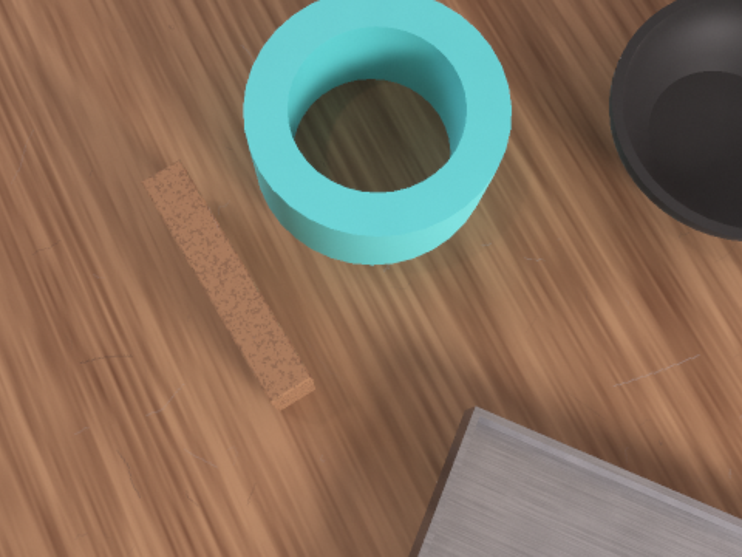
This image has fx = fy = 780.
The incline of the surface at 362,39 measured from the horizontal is 90 degrees.
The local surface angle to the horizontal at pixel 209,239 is 0 degrees.
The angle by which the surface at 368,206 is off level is 0 degrees.
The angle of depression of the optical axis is 77 degrees.
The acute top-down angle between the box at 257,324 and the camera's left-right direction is 58 degrees.
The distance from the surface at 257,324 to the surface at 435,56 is 14 cm.
